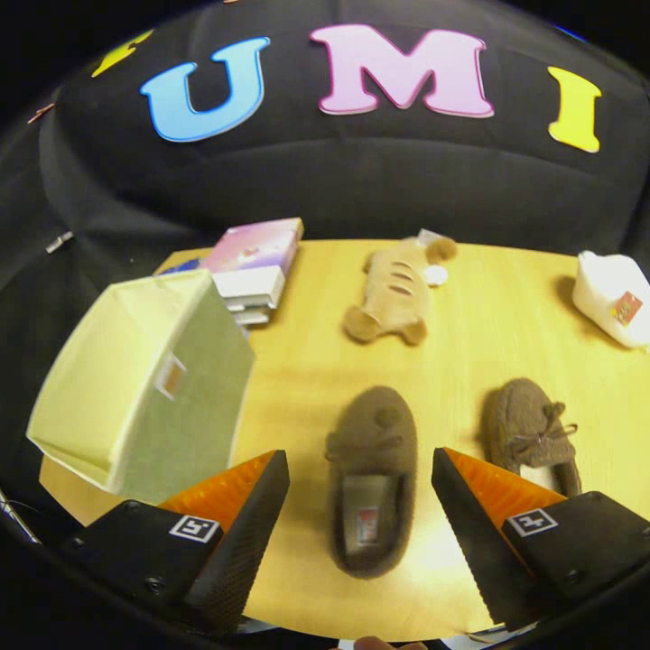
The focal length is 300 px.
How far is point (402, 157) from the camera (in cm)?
51.3
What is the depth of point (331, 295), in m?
0.506
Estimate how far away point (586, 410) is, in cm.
31.1
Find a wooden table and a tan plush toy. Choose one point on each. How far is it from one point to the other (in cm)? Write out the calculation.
Wooden table: at (499, 307), depth: about 45.6 cm
Tan plush toy: at (399, 290), depth: about 40.7 cm
Gap across the image: about 17.8 cm
Depth gap = 45.6 - 40.7 = 4.9 cm
Total distance = sqrt(gap across the image^2 + depth gap^2) = sqrt(17.8^2 + 4.9^2) = 18.5 cm
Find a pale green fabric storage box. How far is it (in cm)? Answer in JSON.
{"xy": [145, 389], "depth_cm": 19.3}
